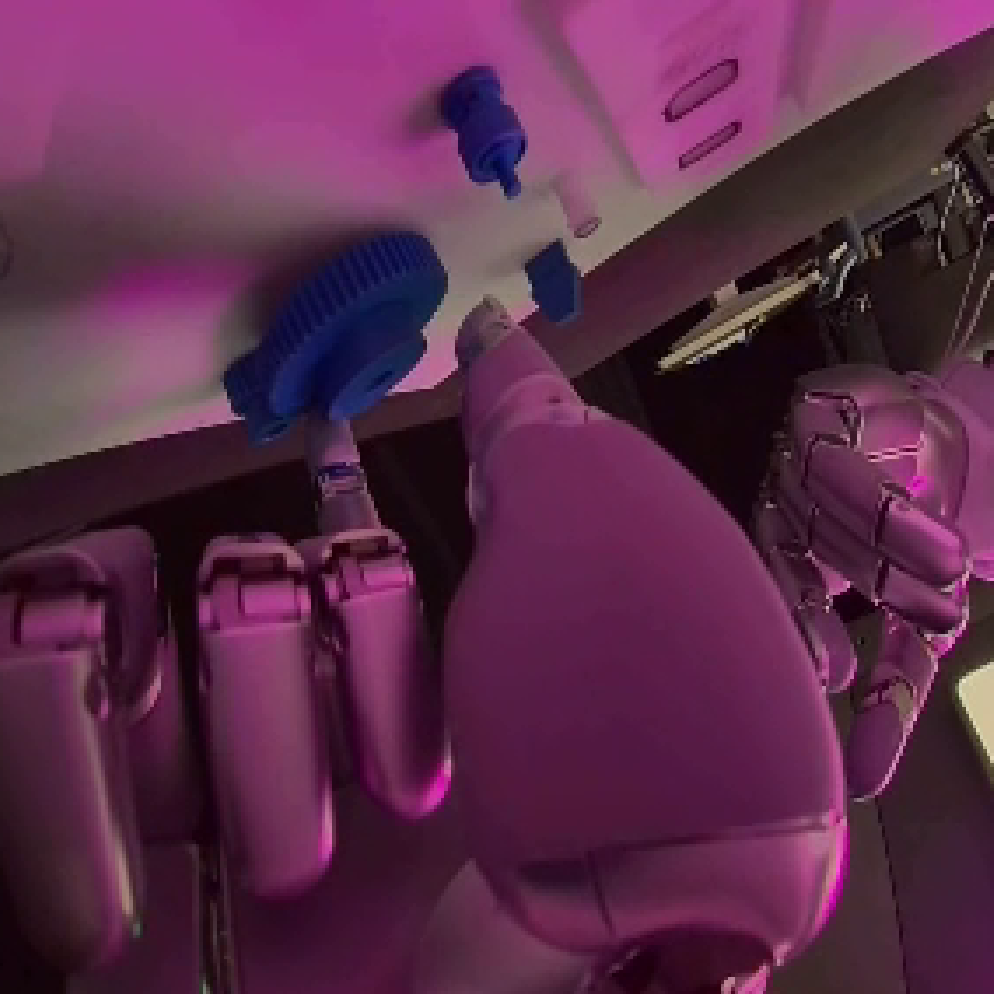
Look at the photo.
Judging from the image, the blue gear near [351, 330] is about 2.9 in long.
The breadth of the blue gear near [351, 330] is about 1.4 in.
